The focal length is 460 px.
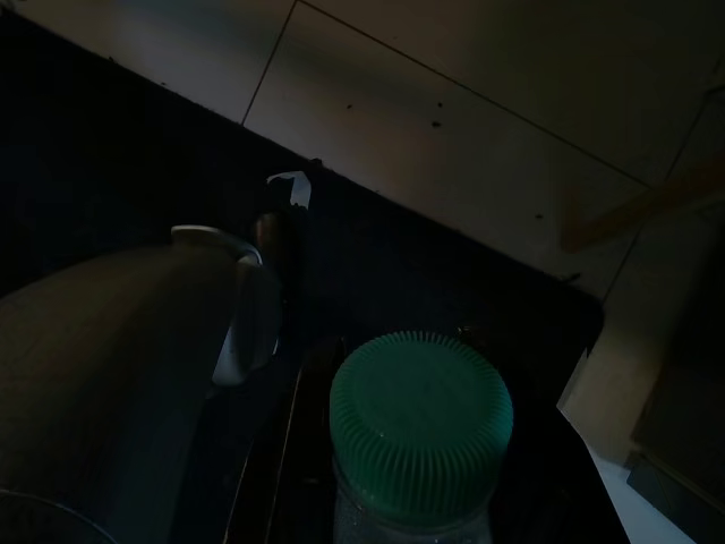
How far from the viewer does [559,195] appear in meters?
0.63

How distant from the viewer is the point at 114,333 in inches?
5.44

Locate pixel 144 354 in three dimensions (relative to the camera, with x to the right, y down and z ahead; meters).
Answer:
(-0.068, 0.027, 0.142)

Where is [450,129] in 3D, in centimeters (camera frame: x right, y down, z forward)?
(11.7, -18.4, 61.6)

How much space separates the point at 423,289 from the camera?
633 millimetres

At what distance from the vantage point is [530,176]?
62.4 cm

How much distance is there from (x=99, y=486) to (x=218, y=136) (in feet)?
1.83

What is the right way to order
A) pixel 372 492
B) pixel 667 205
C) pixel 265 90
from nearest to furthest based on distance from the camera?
pixel 372 492 → pixel 667 205 → pixel 265 90

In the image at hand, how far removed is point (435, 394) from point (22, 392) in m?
0.11

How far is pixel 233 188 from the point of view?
614 millimetres

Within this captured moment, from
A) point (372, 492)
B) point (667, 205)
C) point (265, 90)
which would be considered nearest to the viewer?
point (372, 492)

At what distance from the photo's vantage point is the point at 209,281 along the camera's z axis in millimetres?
213

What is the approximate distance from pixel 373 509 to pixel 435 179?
23.12 inches

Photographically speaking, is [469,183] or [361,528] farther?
[469,183]

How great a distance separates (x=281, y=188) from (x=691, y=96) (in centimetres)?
56.8

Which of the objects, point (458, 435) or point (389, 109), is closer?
point (458, 435)

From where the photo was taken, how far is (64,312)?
137 millimetres

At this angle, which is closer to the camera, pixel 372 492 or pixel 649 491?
pixel 372 492

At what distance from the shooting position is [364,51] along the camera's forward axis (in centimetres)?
60.5

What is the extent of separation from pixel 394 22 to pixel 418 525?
2.130 ft

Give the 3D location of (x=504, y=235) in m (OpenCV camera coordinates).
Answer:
(0.195, -0.043, 0.631)

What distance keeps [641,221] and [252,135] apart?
0.47 m

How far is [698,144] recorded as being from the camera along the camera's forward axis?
24.63 inches
